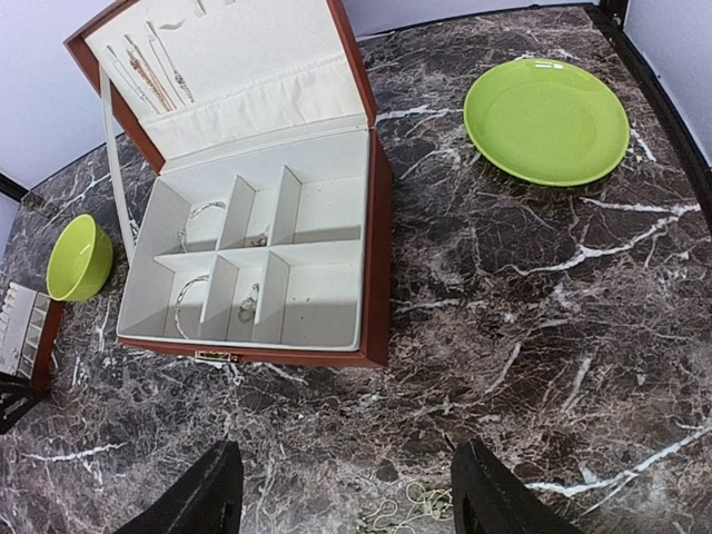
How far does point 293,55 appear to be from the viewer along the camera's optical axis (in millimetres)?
255

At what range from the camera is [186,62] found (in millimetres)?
265

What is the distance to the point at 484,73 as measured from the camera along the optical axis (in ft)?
1.031

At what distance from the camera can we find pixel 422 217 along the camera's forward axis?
0.305 meters

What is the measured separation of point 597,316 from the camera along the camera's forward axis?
0.759ft

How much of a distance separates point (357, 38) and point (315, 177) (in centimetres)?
22.8

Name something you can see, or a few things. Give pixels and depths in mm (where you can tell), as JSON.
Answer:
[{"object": "small ring", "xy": [250, 303]}, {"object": "fine pale chain", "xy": [422, 508]}, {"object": "lime-green plate", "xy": [545, 121], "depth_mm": 289}]

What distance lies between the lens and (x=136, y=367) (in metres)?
0.351

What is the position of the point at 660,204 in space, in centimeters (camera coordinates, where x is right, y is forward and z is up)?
(25.9, 23.7, 5.2)

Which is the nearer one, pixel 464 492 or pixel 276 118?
pixel 464 492

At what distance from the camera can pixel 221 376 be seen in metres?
0.314

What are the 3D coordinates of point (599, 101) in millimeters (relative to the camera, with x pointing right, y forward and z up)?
(230, 271, 151)

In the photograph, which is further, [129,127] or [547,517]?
[129,127]

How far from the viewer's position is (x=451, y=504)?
220 mm

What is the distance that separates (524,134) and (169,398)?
0.405 meters

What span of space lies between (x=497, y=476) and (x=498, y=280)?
0.214 meters

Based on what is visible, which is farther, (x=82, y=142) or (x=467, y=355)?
(x=82, y=142)

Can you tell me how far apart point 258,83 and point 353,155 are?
0.098m
